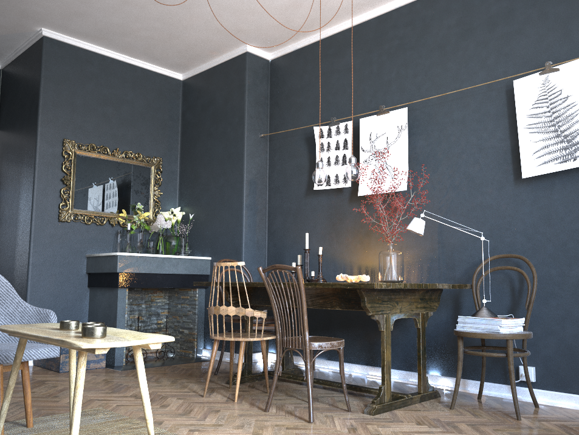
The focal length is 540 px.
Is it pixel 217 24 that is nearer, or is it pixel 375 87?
pixel 375 87

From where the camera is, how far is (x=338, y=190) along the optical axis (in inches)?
183

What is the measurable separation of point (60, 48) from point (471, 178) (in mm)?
3865

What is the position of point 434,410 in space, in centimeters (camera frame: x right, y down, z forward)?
(83, 111, 307)

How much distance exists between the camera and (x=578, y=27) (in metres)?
3.38

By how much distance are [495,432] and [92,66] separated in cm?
468

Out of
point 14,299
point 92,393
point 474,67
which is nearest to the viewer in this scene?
point 14,299

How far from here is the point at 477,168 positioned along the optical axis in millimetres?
3767

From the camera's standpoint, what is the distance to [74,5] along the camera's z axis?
178 inches

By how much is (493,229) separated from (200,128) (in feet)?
10.6

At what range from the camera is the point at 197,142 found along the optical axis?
5.68 metres

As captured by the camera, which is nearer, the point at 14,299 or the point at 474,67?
the point at 14,299

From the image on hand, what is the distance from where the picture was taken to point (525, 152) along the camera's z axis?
3.45m

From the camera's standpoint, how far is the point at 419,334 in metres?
3.38

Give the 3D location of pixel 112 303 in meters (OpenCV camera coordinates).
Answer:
(-1.55, 0.75, 4.72)

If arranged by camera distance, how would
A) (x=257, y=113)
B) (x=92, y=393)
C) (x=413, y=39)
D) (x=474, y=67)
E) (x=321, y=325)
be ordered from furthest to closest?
(x=257, y=113) > (x=321, y=325) > (x=413, y=39) > (x=474, y=67) > (x=92, y=393)

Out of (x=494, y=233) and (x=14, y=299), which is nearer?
(x=14, y=299)

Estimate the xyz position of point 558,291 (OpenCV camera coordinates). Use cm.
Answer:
(166, 46, 331)

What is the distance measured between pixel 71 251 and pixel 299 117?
2443 mm

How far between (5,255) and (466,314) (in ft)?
13.8

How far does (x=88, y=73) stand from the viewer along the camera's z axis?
5230 mm

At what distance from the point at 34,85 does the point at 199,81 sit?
63.3 inches

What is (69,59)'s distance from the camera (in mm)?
5108
